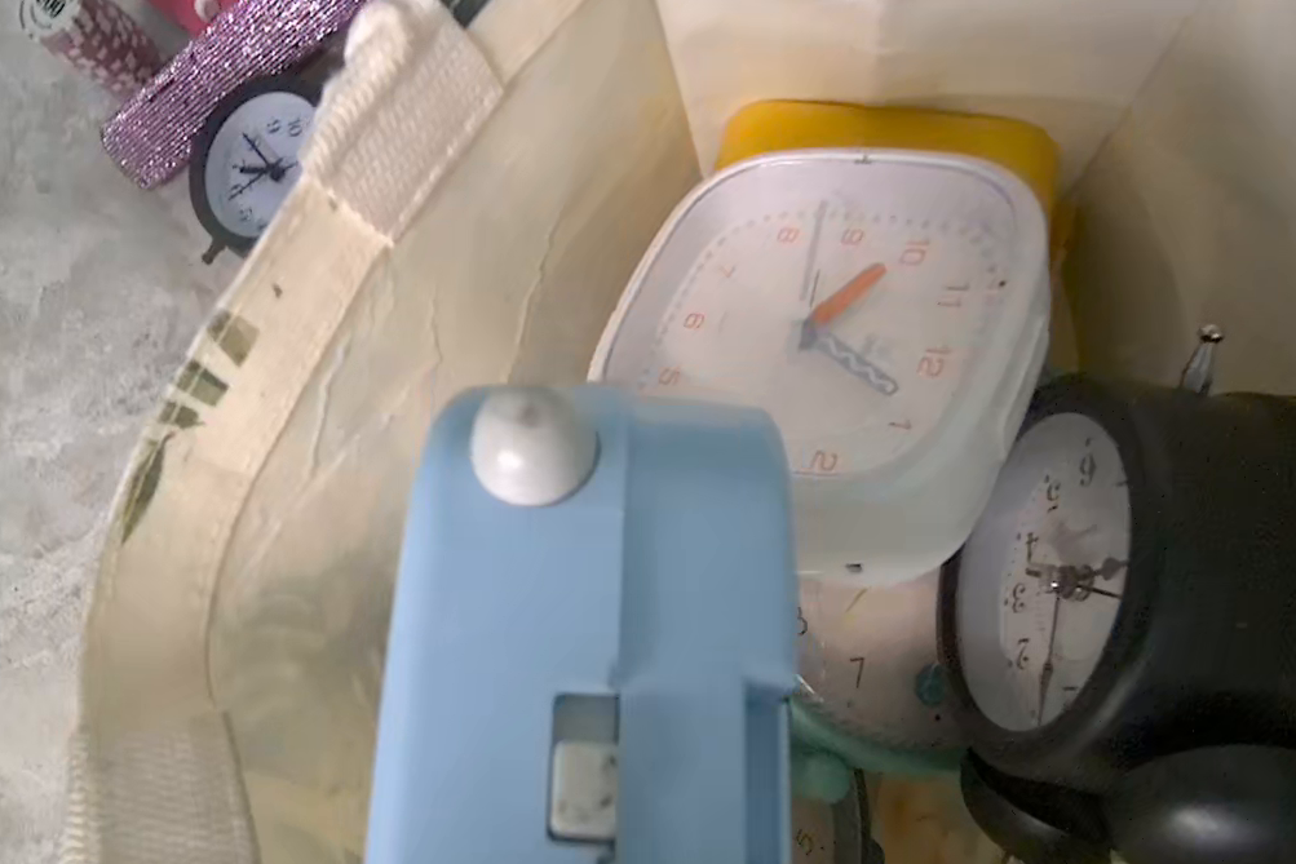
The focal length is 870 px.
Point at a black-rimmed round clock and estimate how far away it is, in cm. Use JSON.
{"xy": [244, 160], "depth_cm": 43.2}
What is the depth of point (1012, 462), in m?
0.197
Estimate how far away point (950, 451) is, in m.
0.180
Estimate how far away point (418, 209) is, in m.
0.194
